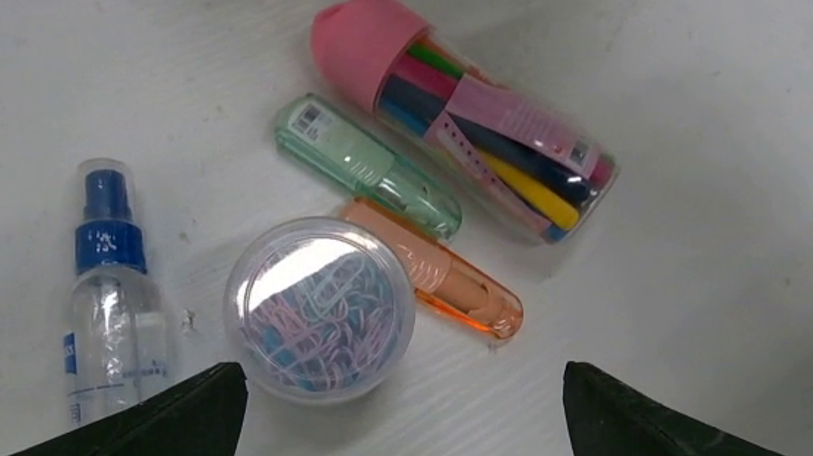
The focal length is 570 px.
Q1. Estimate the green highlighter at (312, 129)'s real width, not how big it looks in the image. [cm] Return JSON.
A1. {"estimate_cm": 2.5}

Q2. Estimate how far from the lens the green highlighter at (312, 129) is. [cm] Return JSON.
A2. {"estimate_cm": 22.9}

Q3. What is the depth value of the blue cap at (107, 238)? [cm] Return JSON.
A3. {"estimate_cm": 19.7}

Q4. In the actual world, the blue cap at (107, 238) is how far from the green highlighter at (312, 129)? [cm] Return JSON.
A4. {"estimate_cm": 8.7}

